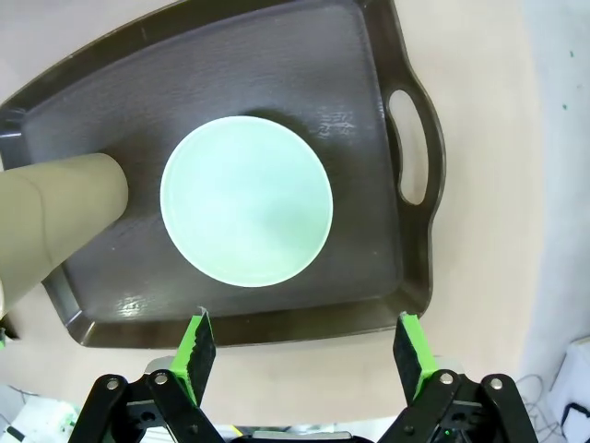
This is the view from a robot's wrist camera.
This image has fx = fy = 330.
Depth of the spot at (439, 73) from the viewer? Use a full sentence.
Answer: Measured from the camera, the spot at (439, 73) is 22.0 centimeters away.
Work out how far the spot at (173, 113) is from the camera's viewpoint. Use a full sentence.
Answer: From the lens, the spot at (173, 113) is about 24.4 centimeters away.
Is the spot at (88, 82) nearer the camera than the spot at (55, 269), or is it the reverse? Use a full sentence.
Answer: For the spot at (88, 82) versus the spot at (55, 269), closer to the camera is the spot at (88, 82).
